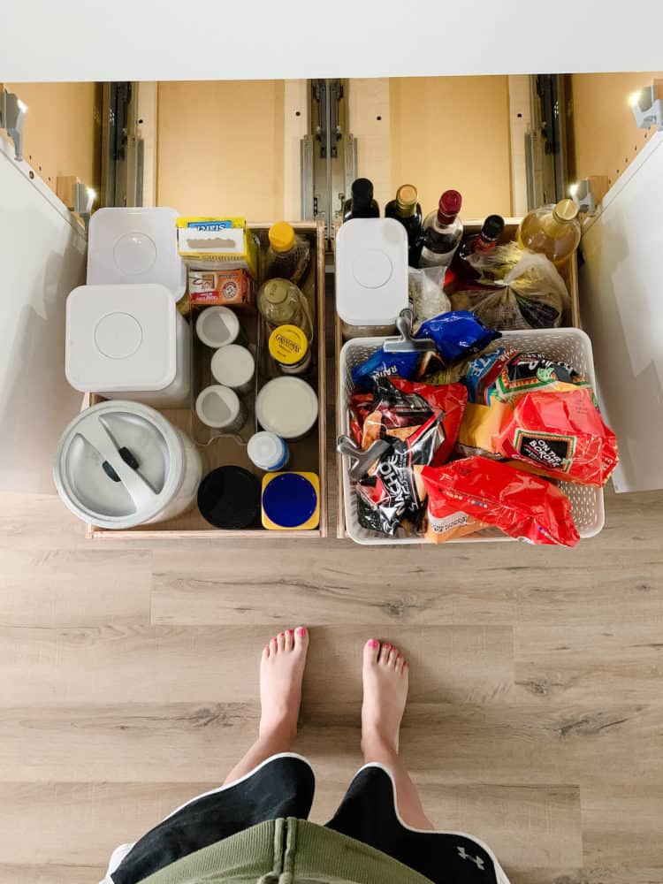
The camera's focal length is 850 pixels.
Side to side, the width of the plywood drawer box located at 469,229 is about 0.41 m.
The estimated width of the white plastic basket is 0.40 m.
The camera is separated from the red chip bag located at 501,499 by 1.17 m.
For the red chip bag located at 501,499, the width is 0.22 m.
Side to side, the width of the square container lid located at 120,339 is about 0.16 m.
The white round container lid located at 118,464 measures 0.19 m across.
